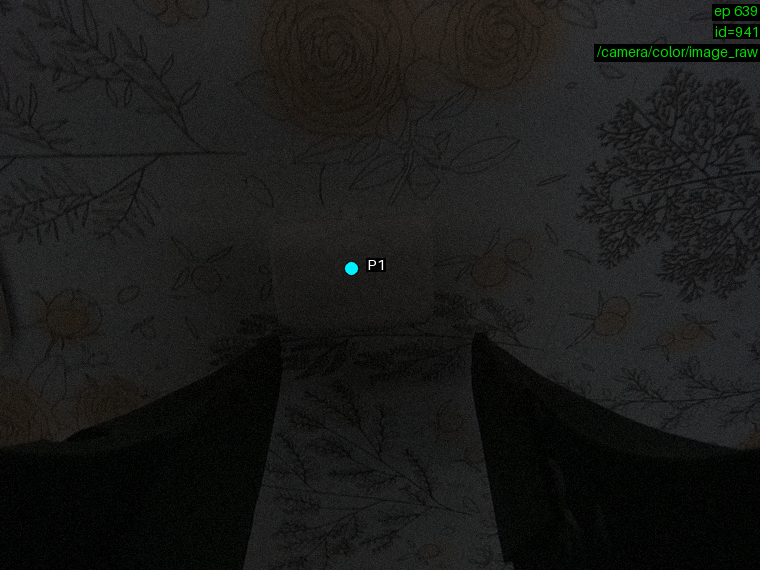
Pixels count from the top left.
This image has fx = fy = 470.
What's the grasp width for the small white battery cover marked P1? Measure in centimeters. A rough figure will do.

5 centimeters

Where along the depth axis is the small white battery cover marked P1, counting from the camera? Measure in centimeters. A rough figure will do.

15 centimeters

